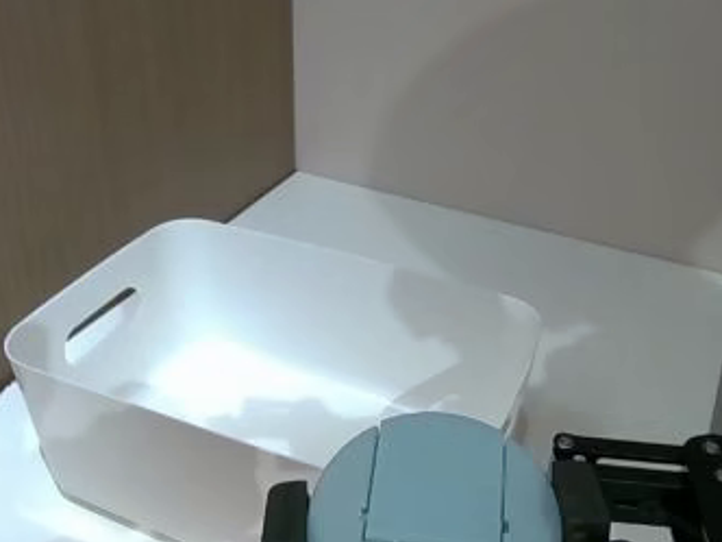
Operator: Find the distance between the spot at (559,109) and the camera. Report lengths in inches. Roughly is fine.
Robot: Roughly 30 in
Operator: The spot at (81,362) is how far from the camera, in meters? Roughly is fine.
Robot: Roughly 0.59 m
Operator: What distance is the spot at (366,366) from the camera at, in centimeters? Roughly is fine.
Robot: Roughly 64 cm
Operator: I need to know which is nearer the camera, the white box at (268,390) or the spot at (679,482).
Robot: The spot at (679,482)
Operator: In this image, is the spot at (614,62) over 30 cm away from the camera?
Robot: Yep
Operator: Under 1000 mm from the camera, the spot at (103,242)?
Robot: Yep
